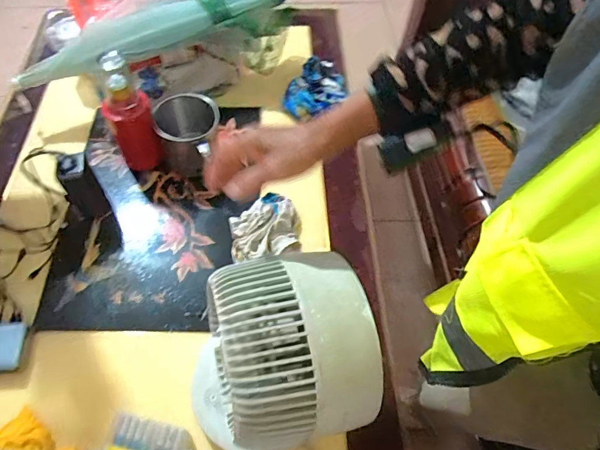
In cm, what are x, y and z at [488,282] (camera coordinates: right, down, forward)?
(13.2, 4.1, 31.0)

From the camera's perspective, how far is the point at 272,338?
17.96 inches

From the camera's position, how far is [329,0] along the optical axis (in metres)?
2.03

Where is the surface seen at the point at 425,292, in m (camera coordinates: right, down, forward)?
(0.375, 0.203, 1.303)

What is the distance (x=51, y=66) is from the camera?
809 mm

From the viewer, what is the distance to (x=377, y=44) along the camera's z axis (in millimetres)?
2057

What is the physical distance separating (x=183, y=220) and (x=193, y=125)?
0.659 ft

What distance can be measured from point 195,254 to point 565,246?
24.08 inches

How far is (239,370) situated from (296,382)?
6.2 cm

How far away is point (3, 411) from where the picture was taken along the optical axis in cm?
59.7

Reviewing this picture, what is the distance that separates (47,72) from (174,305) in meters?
0.55

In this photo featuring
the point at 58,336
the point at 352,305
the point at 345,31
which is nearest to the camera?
the point at 352,305

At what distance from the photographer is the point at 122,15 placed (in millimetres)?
831

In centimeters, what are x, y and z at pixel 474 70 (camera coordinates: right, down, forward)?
(14.9, -13.4, 37.7)

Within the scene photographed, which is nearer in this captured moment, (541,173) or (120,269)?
(541,173)

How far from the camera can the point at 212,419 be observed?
0.56 metres

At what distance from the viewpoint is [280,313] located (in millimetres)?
469

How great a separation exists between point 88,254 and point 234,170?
1.502ft

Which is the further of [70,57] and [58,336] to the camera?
[70,57]

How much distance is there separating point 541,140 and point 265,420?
34.9 cm

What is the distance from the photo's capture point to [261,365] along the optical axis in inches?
17.58

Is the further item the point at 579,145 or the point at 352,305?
the point at 352,305

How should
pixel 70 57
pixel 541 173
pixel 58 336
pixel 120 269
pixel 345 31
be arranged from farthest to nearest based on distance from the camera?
pixel 345 31 → pixel 70 57 → pixel 120 269 → pixel 58 336 → pixel 541 173
